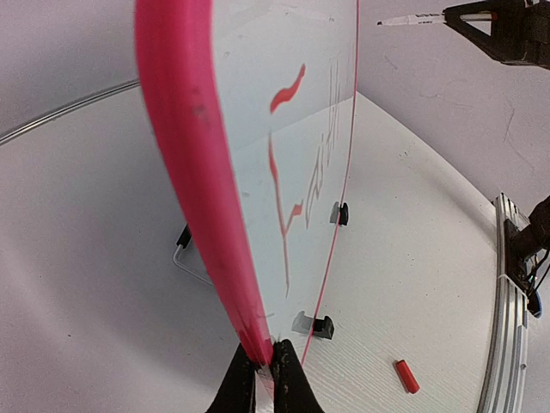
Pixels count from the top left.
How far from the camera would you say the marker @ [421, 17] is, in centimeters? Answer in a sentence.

The distance from the camera to the marker @ [421, 17] is 22.2 cm.

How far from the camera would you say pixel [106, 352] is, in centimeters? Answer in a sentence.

The distance from the camera to pixel [106, 352] is 20.1 cm.

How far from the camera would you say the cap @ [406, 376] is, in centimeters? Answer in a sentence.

The distance from the camera to the cap @ [406, 376] is 25.9 cm.

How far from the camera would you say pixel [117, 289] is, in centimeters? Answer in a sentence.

The distance from the camera to pixel [117, 289] is 23.9 cm.

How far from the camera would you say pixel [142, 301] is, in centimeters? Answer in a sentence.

The distance from the camera to pixel [142, 301] is 24.1 cm.

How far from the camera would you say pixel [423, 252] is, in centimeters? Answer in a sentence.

The distance from the camera to pixel [423, 252] is 39.8 cm.

